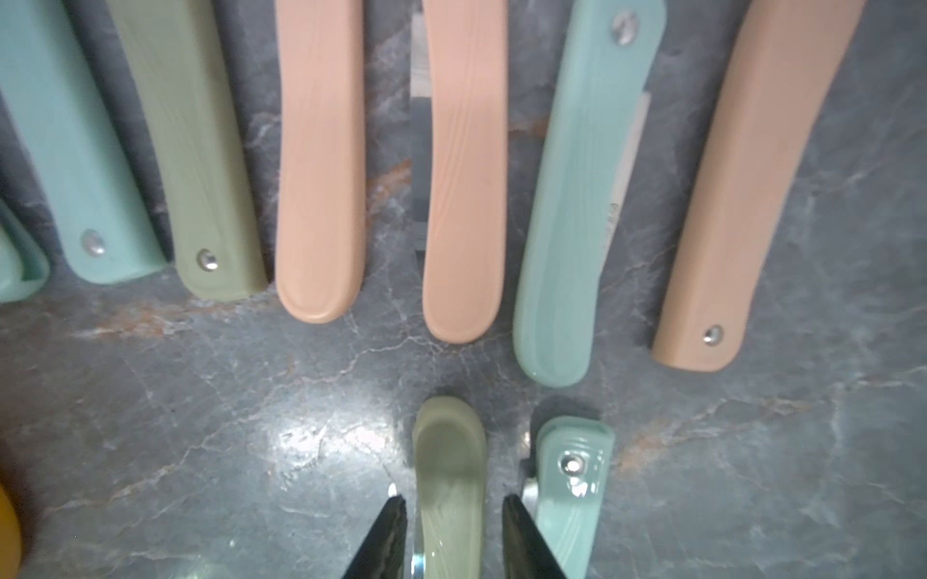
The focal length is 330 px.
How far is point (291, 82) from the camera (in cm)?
8.1
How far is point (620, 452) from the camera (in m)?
0.108
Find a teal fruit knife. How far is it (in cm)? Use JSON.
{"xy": [571, 481], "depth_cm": 10.1}
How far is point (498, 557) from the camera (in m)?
0.116
